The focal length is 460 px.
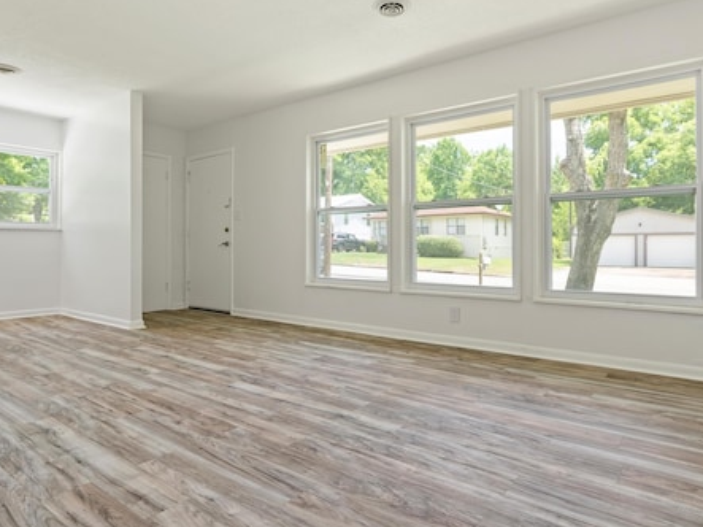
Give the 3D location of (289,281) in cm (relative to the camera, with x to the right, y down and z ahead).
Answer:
(-68, 20, 534)

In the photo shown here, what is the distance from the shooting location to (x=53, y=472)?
1.90 meters

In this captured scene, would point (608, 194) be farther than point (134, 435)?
Yes

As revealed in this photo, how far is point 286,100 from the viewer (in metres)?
5.22

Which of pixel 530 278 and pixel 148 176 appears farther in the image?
pixel 148 176

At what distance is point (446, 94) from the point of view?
403 cm

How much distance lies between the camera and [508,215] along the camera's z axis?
3780 millimetres

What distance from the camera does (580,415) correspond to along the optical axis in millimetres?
2366

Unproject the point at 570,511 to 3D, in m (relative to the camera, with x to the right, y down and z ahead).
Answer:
(0.72, 0.81, 1.52)

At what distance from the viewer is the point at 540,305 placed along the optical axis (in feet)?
11.7

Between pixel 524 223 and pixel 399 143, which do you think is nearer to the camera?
pixel 524 223

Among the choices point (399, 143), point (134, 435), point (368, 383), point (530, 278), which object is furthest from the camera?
point (399, 143)

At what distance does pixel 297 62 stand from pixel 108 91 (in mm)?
2308

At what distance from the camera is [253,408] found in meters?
2.56

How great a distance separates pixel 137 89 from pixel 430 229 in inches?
136

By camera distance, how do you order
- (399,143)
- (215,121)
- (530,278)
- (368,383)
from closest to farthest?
(368,383) < (530,278) < (399,143) < (215,121)

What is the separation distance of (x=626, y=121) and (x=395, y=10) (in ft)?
6.06

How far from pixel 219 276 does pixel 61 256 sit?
2012 mm

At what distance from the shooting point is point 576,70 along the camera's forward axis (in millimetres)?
3300

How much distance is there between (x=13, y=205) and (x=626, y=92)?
670cm

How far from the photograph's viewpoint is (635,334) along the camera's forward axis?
313 cm

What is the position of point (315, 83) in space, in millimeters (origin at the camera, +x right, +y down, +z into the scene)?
(-356, -1830, 4637)

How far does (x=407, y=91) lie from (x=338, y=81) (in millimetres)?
730
